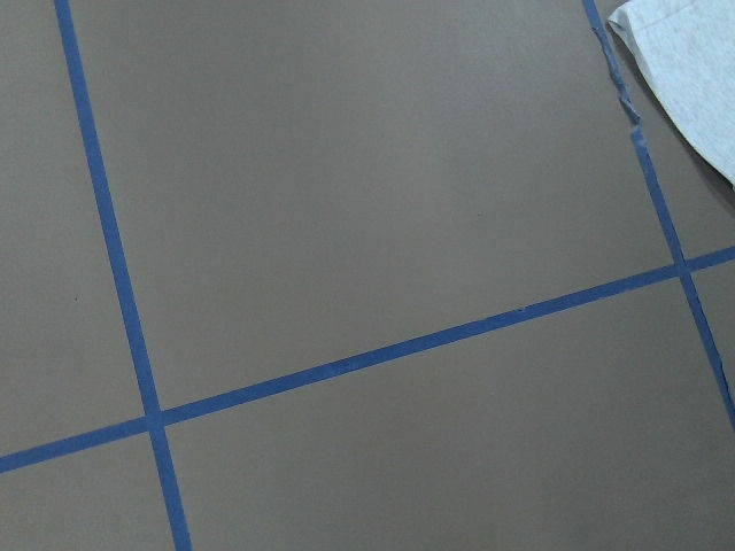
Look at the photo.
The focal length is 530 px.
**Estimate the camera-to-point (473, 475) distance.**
0.374m

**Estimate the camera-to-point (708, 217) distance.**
0.421m

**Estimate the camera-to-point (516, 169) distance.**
0.410m

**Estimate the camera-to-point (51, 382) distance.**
0.355m

